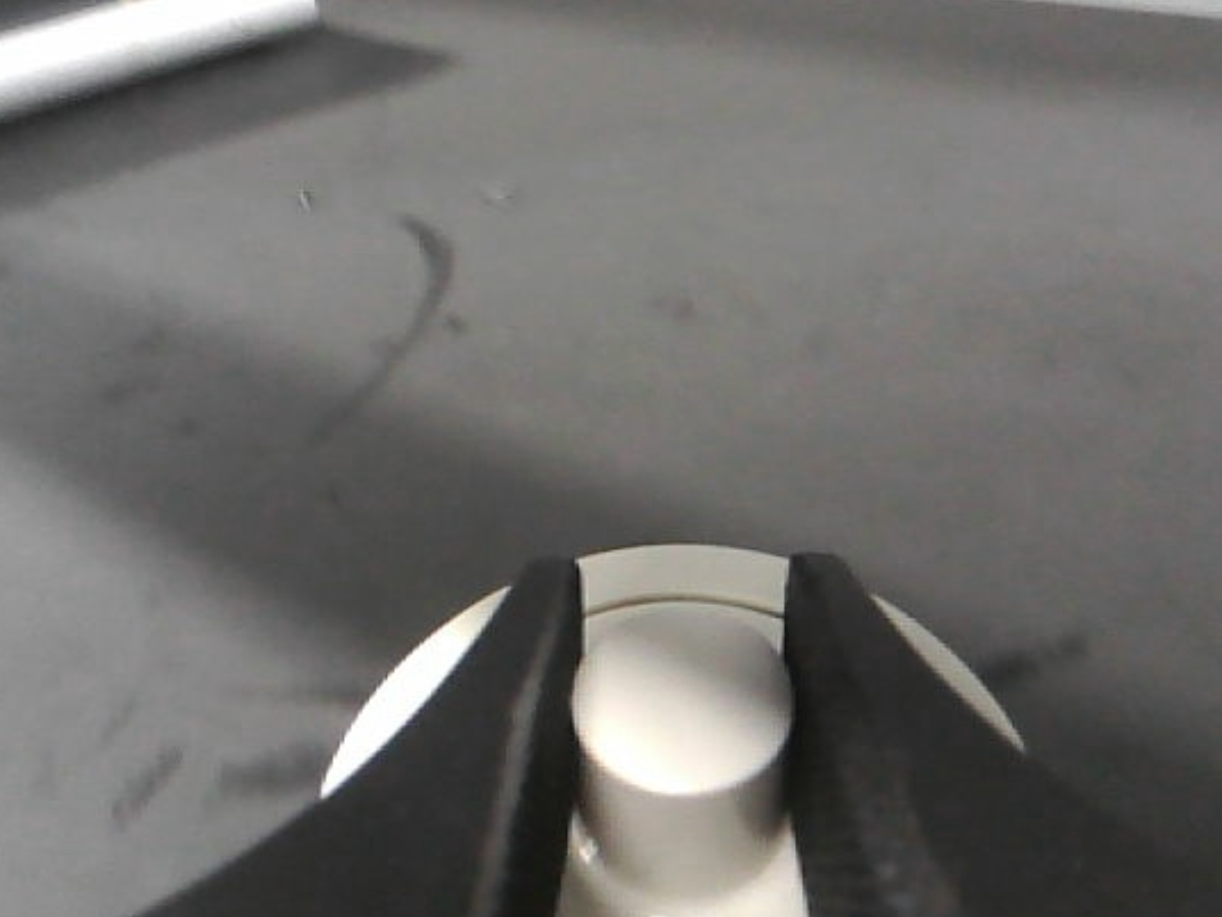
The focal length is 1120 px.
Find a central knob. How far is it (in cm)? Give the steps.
Position in the image: (682, 694)
Opposite edges: (582, 749), (783, 749)
Span in pixels = 783 - 582 = 201 px
Physical span ≈ 1.9 cm
Depth = focal length * physical span / span in pixels = 1120 * 1.9 / 201 = 10.6 cm
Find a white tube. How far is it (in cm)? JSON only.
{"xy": [49, 62], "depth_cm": 58.5}
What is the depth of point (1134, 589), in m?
0.263
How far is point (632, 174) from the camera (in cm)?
48.7
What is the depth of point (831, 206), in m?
0.449
